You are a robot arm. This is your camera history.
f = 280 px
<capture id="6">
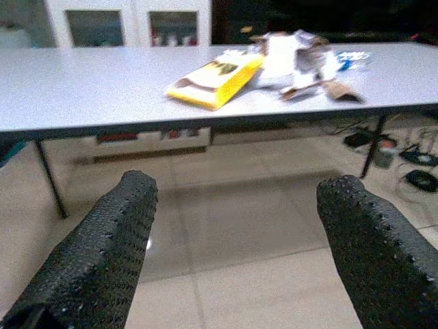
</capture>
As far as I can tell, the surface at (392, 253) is 6 cm from the camera.
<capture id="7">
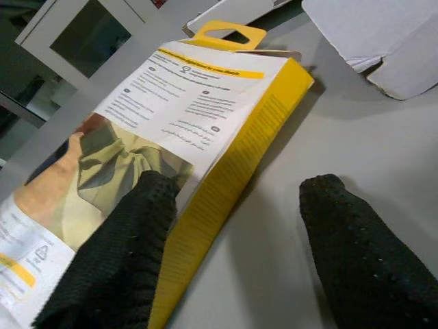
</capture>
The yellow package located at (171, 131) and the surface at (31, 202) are 8 cm apart.
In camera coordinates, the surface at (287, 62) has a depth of 12 cm.
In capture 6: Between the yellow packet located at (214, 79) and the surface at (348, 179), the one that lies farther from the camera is the yellow packet located at (214, 79).
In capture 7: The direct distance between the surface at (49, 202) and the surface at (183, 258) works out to 7 cm.
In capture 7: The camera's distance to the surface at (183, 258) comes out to 11 cm.
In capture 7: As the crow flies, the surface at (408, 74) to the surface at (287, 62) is 5 cm.
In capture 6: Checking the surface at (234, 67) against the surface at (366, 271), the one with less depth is the surface at (366, 271).
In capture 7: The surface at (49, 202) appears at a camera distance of 13 cm.
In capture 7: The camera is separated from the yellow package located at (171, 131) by 13 cm.
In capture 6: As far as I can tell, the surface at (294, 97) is 55 cm from the camera.
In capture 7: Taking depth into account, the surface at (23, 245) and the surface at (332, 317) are 13 cm apart.
